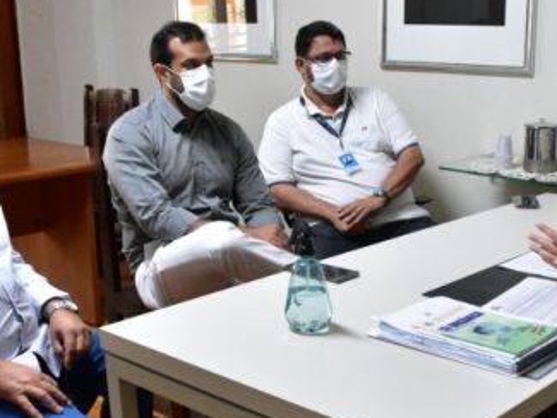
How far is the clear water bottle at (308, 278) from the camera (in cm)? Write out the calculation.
Edge pixels: (301, 222), (301, 335)
Physical size ≈ 21.3 cm
Size in the image = 335 − 222 = 113 px
Focal length ≈ 880 px
Distance = focal length × physical size / size in the image = 880 × 21.3 / 113 = 165.9 cm
